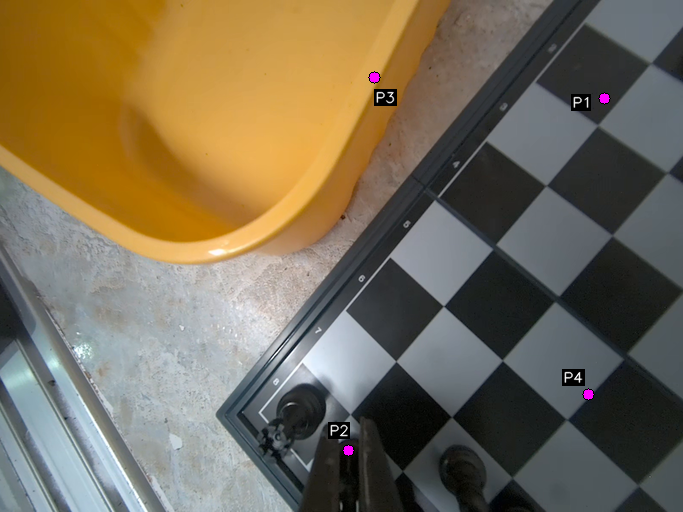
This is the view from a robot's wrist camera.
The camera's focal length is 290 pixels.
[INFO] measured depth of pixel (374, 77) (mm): 78
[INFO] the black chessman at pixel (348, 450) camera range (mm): 88
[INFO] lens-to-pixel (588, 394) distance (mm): 95
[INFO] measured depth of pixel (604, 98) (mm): 108
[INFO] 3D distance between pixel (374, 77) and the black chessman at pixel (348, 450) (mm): 102
